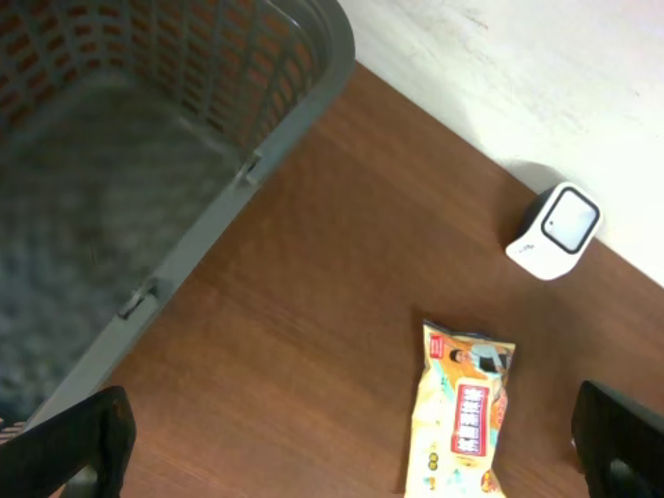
> Depth to the spot at pixel x=518, y=349, please. (in mm)
Roughly 636 millimetres
> Report the depth value at the spot at pixel x=119, y=437. (in mm)
Roughly 92 millimetres
> the spot at pixel x=419, y=446 or the spot at pixel x=516, y=190 nearer to camera
The spot at pixel x=419, y=446
> Which one is closer up, the spot at pixel x=307, y=47 or the spot at pixel x=393, y=127?
The spot at pixel x=307, y=47
> From the viewpoint of this shot, is the spot at pixel x=444, y=379 under 1000 millimetres away?
Yes
